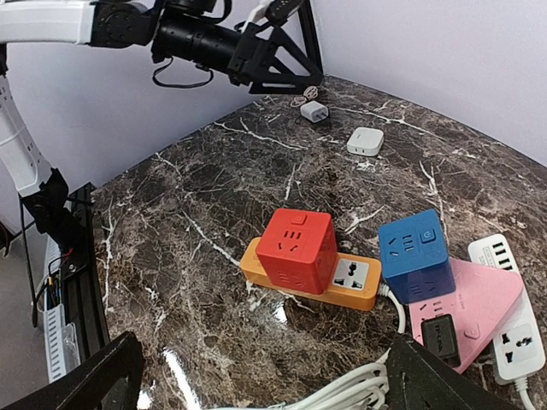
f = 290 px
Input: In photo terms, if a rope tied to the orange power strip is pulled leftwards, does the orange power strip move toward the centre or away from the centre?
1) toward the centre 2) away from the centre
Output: 1
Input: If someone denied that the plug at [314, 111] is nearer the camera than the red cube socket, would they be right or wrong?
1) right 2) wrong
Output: 1
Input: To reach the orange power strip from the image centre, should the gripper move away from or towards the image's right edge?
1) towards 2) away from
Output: 1
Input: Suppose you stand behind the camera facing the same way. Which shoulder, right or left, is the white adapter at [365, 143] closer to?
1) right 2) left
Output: 1
